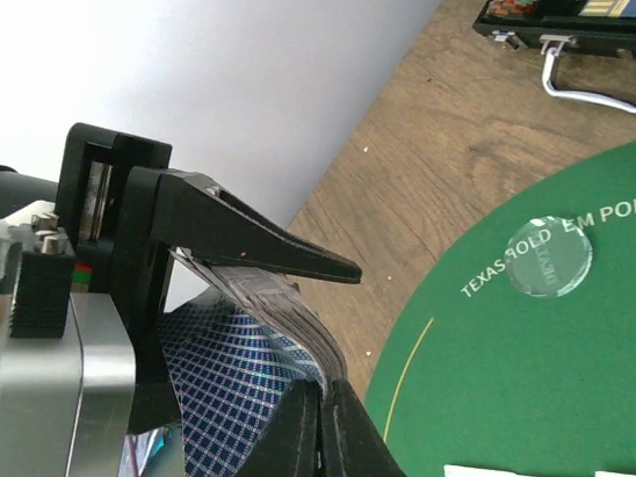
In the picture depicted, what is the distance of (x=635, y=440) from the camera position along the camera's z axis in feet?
0.843

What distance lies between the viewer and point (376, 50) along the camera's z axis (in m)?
0.639

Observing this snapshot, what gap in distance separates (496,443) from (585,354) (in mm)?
89

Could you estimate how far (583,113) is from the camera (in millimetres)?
352

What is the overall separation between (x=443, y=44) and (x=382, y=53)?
0.140m

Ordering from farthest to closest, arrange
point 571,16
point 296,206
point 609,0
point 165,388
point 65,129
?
point 296,206 → point 65,129 → point 571,16 → point 609,0 → point 165,388

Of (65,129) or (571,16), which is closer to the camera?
(571,16)

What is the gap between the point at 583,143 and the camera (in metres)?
0.344

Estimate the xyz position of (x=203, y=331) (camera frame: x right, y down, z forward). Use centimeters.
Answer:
(-3.7, 3.0, 14.8)

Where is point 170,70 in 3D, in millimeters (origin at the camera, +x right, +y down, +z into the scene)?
(-189, -215, 575)

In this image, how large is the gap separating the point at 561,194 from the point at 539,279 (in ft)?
0.225

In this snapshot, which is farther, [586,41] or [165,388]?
[586,41]

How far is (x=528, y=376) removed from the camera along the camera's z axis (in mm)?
318

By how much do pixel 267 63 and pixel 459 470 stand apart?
0.519 metres

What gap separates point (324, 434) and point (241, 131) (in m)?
0.616

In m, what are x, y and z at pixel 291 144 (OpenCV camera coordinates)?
(-0.040, -0.142, 0.687)

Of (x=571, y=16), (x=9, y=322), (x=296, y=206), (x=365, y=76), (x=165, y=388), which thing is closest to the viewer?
(x=9, y=322)

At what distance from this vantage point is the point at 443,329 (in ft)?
1.276

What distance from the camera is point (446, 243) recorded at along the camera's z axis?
1.384 ft

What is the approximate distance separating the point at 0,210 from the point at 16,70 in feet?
1.639

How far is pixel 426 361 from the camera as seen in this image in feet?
1.289

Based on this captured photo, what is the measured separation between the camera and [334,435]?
72 mm

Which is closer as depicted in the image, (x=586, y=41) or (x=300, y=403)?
(x=300, y=403)
